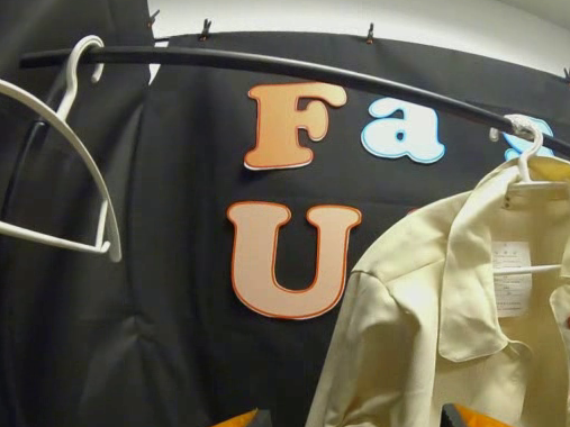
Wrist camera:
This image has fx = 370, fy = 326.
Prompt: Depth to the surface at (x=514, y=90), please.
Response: 0.925 m

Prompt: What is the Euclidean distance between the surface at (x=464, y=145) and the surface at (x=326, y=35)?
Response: 0.642 m

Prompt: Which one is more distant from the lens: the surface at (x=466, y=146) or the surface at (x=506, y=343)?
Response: the surface at (x=466, y=146)

